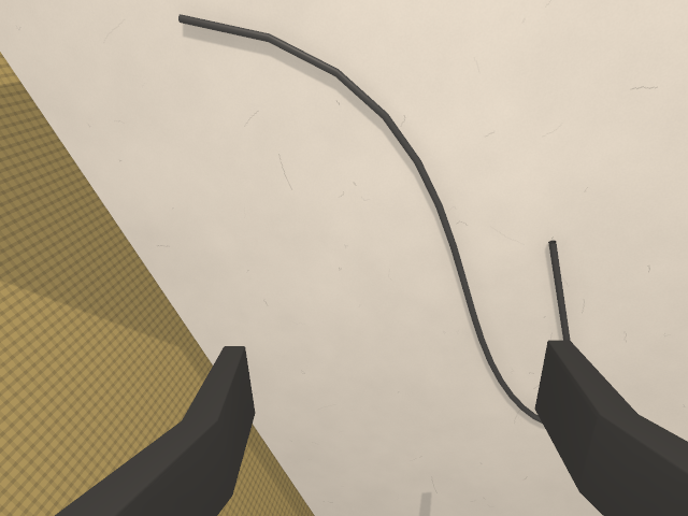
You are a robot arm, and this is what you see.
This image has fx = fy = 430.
Q1. I'd like the distance from the camera to the surface at (268, 13). Answer in centimetres.
A1. 18.3

Q2. camera to the surface at (452, 474) distance pls
Answer in centimetres.
A2. 30.5

Q3. please estimate depth for the surface at (510, 284)
Answer in centimetres.
A3. 22.1

Q4. camera to the surface at (686, 88) longer than camera to the surface at (531, 218)? Reply YES or NO.
A4. NO

Q5. How distant is the surface at (300, 24) from the surface at (268, 13) in centimetres?
A5. 1.5

Q6. Work out how far the surface at (444, 191) is from the camera's viewpoint. Answer in centimetres.
A6. 20.5

Q7. Between the surface at (510, 284) and the surface at (686, 88), what's the distance in centimetres?
A7. 10.6

